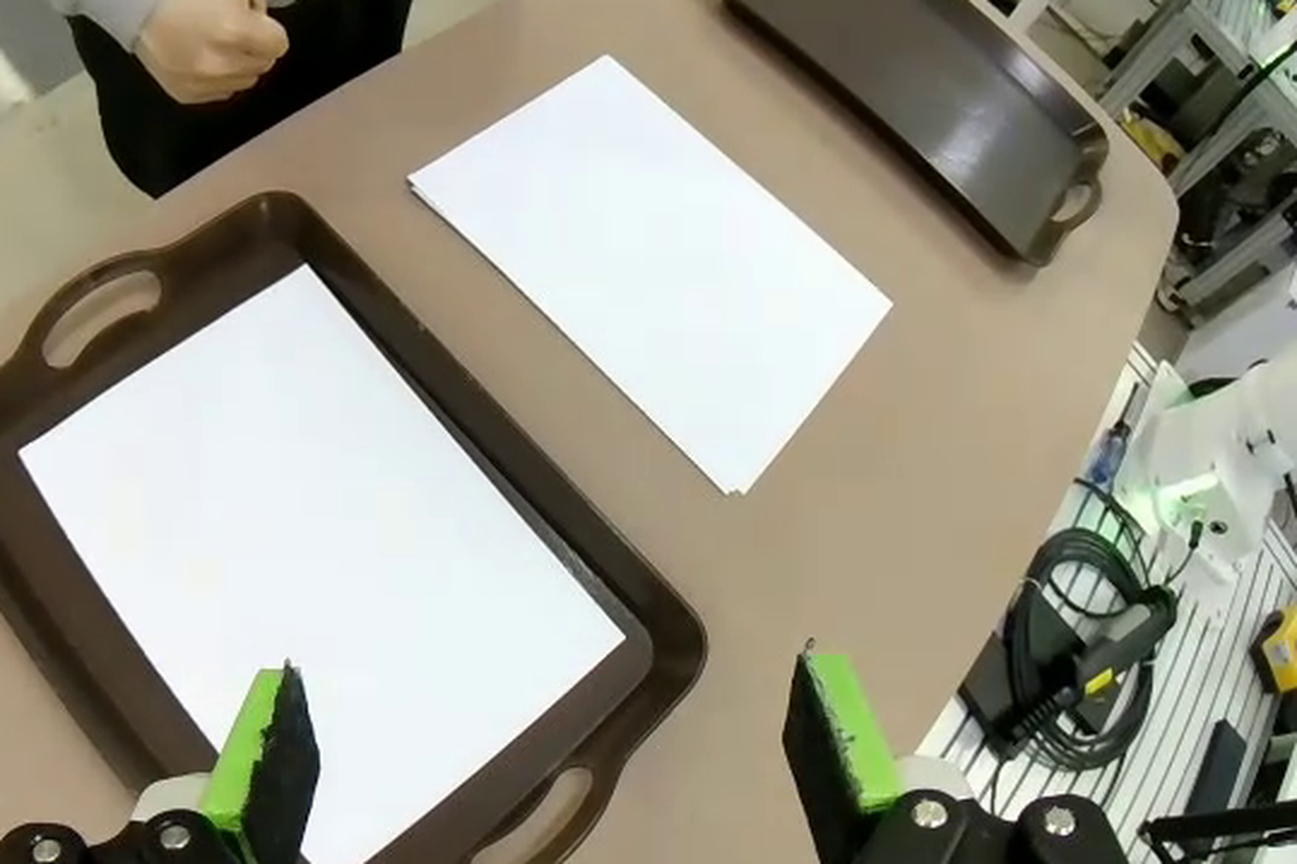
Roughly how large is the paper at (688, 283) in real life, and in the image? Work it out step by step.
Real size ≈ 29.5 cm
Edges: (513, 116), (814, 403)
Apparent size = √((814 - 513)² + (403 - 116)²) = 416 px
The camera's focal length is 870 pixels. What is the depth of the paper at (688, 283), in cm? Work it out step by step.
Distance from the camera = focal length · real size / apparent size = 870 · 29.5 / 416 = 61.7 cm
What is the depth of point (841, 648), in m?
0.504
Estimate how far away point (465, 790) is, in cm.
42.8
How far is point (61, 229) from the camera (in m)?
1.454
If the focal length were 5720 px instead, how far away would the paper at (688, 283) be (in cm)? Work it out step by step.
Distance from the camera = focal length · real size / apparent size = 5720 · 29.5 / 416 = 405.6 cm
